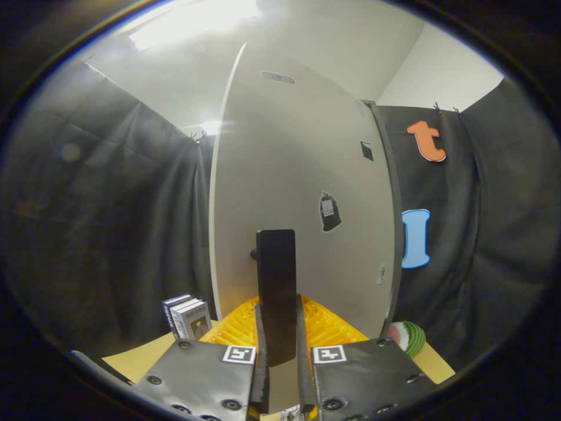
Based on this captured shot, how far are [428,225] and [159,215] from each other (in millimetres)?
1281

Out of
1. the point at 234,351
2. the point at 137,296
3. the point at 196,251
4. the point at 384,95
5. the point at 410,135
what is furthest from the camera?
the point at 384,95

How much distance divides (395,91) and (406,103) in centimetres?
30.5

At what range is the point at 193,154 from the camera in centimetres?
108.8

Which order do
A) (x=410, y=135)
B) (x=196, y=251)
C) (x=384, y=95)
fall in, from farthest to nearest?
(x=384, y=95) → (x=196, y=251) → (x=410, y=135)

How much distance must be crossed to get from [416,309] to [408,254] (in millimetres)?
358

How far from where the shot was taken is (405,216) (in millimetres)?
728

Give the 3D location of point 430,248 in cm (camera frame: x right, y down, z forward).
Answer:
(67.9, 18.9, 65.8)

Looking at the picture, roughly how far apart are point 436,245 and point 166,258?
131.7 cm

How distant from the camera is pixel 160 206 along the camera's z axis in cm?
83.5

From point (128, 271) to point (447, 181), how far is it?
153.4 cm

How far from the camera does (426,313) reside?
2.004 ft

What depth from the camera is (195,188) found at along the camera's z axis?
104.2 cm

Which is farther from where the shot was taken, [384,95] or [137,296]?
[384,95]

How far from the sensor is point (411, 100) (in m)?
1.120

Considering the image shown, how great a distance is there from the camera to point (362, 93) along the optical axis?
182.4 cm

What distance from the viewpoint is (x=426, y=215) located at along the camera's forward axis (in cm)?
67.9

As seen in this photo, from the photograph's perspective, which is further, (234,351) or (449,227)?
(449,227)

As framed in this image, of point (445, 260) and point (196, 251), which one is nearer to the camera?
point (445, 260)

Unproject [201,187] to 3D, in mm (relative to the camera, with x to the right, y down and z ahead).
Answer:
(-446, -149, 1019)

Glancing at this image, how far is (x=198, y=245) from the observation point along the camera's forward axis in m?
0.988

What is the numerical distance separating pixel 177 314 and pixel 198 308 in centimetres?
10.4

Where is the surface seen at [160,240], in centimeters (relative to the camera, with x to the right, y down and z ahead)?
(-60.4, 16.2, 81.6)
